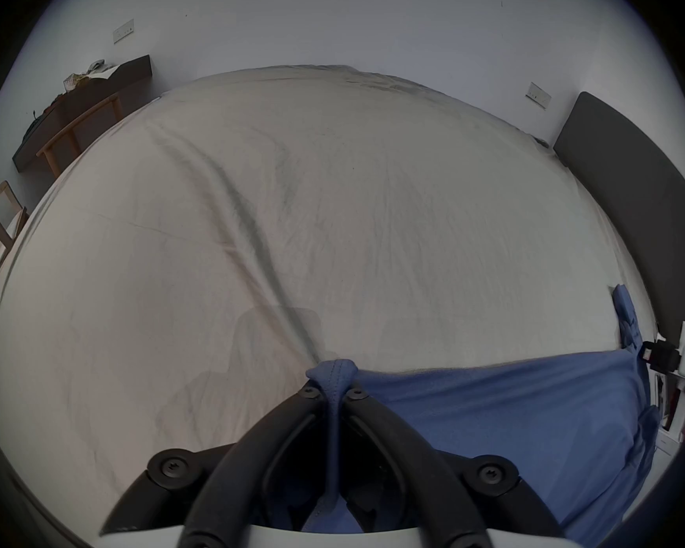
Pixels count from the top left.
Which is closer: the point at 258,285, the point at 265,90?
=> The point at 258,285
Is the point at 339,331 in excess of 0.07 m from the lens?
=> Yes
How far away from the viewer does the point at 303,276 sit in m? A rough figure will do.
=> 0.14 m
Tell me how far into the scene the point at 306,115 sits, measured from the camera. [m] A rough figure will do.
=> 0.29 m
